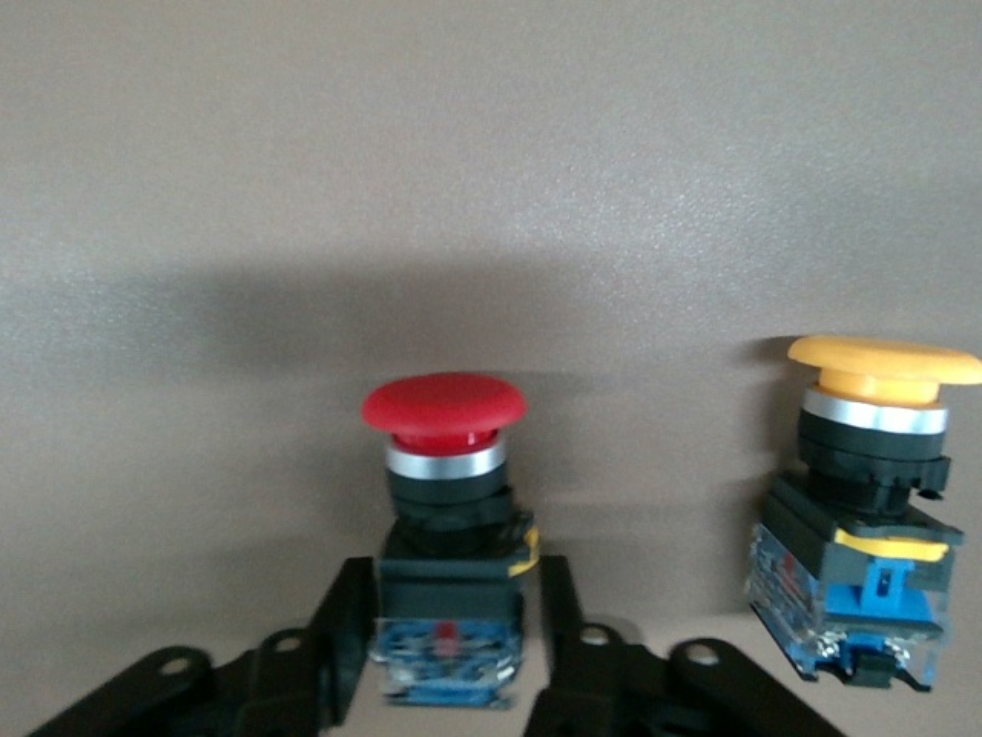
Q1. what length is the red-capped button
Round it.
A1. 4cm

